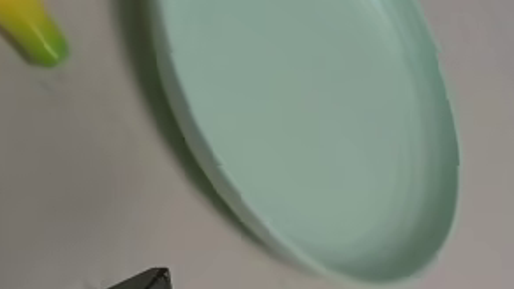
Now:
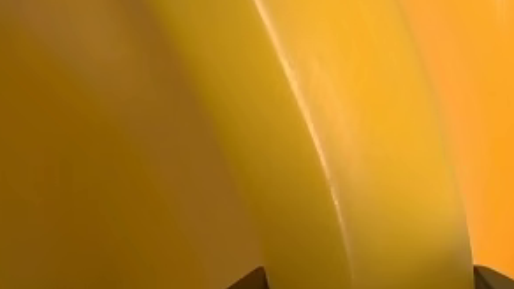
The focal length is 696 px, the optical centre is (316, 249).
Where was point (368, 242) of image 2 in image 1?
out of view
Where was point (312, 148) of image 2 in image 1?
out of view
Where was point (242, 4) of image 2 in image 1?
out of view
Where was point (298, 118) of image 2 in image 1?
out of view
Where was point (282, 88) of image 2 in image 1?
out of view
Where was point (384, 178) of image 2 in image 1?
out of view
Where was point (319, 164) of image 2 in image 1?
out of view
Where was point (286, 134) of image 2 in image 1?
out of view
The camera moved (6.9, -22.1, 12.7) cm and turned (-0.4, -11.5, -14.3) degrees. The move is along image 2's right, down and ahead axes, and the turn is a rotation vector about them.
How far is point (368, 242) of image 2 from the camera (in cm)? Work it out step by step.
Match in image 1: out of view, so can't triangulate
Depth ~ 10.1 cm
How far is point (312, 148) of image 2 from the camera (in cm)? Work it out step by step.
Match in image 1: out of view, so can't triangulate
Depth ~ 9.5 cm
